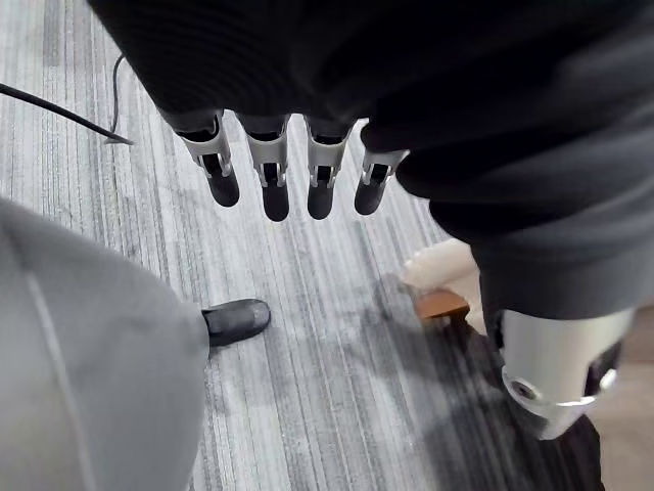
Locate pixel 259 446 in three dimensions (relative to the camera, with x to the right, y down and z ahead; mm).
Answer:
(-122, 305, 496)

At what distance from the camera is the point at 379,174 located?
0.140 m

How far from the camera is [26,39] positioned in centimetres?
62.4

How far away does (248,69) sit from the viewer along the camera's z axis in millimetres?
75

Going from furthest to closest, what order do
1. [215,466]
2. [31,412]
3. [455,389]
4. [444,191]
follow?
[455,389] > [215,466] > [31,412] > [444,191]

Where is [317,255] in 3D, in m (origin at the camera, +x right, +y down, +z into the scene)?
(-0.036, -0.001, 0.611)

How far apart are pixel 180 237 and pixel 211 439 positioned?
0.343m

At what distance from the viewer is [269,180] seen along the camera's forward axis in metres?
0.162

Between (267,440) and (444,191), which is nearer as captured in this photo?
(444,191)

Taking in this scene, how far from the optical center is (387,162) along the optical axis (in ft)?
0.427

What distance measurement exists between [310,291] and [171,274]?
9.73 inches

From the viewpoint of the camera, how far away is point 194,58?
3.11 inches

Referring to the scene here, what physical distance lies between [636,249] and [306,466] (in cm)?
56.6

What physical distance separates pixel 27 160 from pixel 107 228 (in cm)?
19.8

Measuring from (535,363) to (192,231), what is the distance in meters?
0.590

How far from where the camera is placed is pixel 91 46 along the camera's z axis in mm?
652

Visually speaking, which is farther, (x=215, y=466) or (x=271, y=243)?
(x=271, y=243)

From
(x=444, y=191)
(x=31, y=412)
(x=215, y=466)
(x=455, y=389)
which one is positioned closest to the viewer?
(x=444, y=191)

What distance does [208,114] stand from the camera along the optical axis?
0.096 m

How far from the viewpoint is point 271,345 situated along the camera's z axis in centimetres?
54.1

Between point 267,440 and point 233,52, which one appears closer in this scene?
point 233,52

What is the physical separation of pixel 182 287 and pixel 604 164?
22.98 inches

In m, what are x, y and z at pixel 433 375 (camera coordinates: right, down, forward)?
(0.184, 0.224, 0.579)
